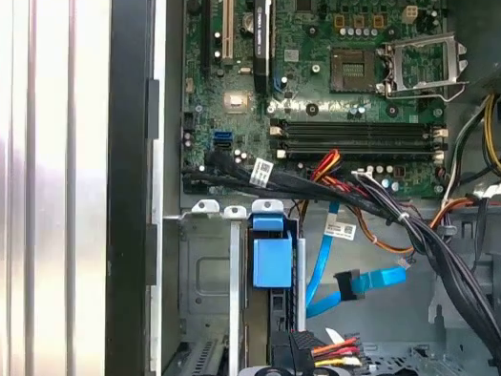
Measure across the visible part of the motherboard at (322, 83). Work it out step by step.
Actual span ≈ 22.6 cm
Opposite edges: (184, 83), (430, 83)
Apparent span = 430 - 184 = 246 px
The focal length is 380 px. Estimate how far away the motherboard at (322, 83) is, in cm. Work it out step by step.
Depth = focal length × actual span / apparent span = 380 × 22.6 / 246 = 34.9 cm
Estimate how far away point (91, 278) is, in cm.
36.4
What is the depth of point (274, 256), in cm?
21.0
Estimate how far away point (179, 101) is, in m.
0.343
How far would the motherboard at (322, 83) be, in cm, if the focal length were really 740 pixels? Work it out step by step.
Depth = focal length × actual span / apparent span = 740 × 22.6 / 246 = 68.0 cm
